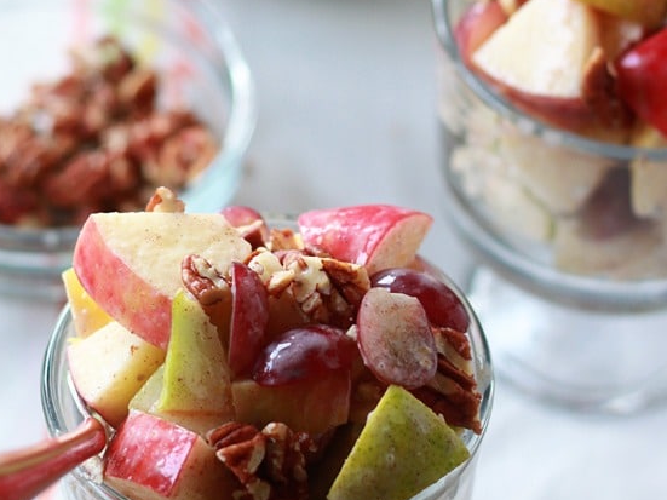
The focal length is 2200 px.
What distance is the green apple chunk seen at [395, 457] from the camera at? Answer: Approximately 0.423 m.
Which one is more distant from the lens: point [167, 154] or the halved red grape seen at [246, 317]? Answer: Point [167, 154] is the farther one.
Which is the more faraway one, the diced fruit seen at [149, 263] or point [568, 107]? Answer: Point [568, 107] is the more distant one.
How far back from the lens is the spoon seen at [15, 483]? Answer: Its depth is about 0.414 m.
How far is point [41, 144] from me, looking through this camera? Answer: 0.640 m, roughly.
If I'm looking through this camera, how far away is point [587, 495]? Answer: I'd estimate 0.588 m.
Give an estimate of the distance between the green apple chunk seen at [395, 457] and the spoon seen at [15, 483]. Answer: Roughly 0.073 m in a straight line.
The diced fruit seen at [149, 263] from the halved red grape seen at [246, 317], distance? Answer: Approximately 0.026 m.
